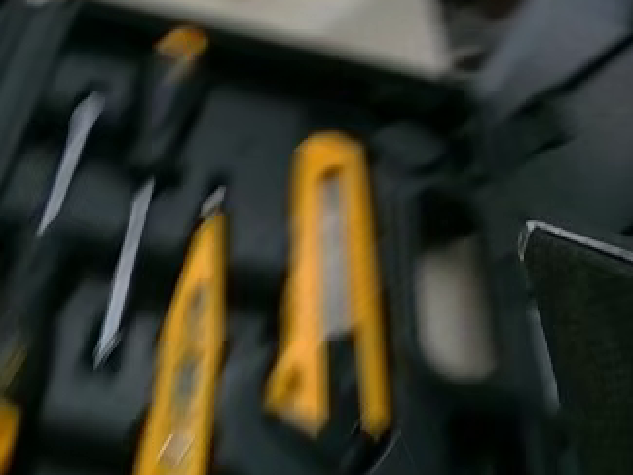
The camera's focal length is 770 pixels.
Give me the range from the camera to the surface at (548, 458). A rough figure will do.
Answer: 22 centimetres
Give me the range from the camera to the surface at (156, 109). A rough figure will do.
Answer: 28 centimetres
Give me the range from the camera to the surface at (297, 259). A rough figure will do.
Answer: 25 centimetres
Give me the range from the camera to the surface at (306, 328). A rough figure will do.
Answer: 23 centimetres
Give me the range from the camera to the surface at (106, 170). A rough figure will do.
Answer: 25 centimetres
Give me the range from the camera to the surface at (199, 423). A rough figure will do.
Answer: 20 centimetres
